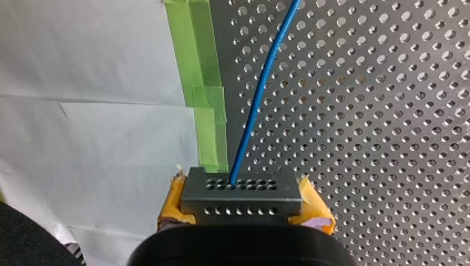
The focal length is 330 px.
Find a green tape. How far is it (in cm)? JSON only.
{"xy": [190, 18], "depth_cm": 36.8}
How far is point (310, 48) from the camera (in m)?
0.35
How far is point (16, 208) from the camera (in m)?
0.59
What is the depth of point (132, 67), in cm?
41.1
